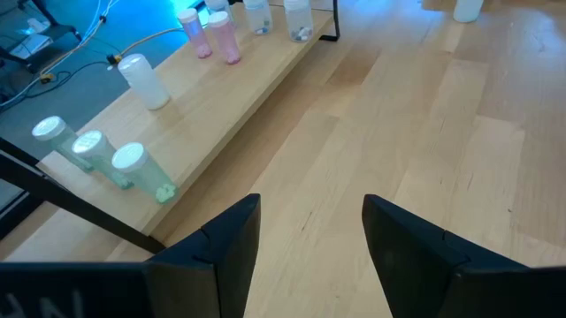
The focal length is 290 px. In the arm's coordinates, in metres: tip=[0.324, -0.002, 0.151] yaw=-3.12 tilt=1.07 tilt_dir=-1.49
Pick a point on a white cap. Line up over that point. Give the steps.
White cap: at (49, 127)
Spot straight below the gripper: (323, 314)
Error right in the image ≈ -0.248 m
Error up in the image ≈ 0.149 m
Image right, in the arm's axes = (cos(yaw), sin(yaw)) = (cos(-3.12), sin(-3.12)) = (-1.000, -0.022)
Image up, in the arm's axes = (-sin(yaw), cos(yaw)) = (0.022, -1.000)
Move = error right × image right + error up × image up = -0.248 × (-1.000, -0.022) + 0.149 × (0.022, -1.000) = (0.251, -0.144) m
New position = tip + move = (0.324, -0.002) + (0.251, -0.144) = (0.575, -0.146) m
Distance to move = √(0.251² + (-0.144)²) = 0.289 m
Lined up already (within 0.02 m)? 0.289 ≥ 0.02, so no
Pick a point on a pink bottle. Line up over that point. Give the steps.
Pink bottle: at (221, 26)
Spot straight below the gripper: (323, 314)
Error right in the image ≈ -0.094 m
Error up in the image ≈ 0.297 m
Image right, in the arm's axes = (cos(yaw), sin(yaw)) = (cos(-3.12), sin(-3.12)) = (-1.000, -0.022)
Image up, in the arm's axes = (-sin(yaw), cos(yaw)) = (0.022, -1.000)
Move = error right × image right + error up × image up = -0.094 × (-1.000, -0.022) + 0.297 × (0.022, -1.000) = (0.101, -0.295) m
New position = tip + move = (0.324, -0.002) + (0.101, -0.295) = (0.425, -0.297) m
Distance to move = √(0.101² + (-0.295)²) = 0.312 m
Lined up already (within 0.02 m)? 0.312 ≥ 0.02, so no
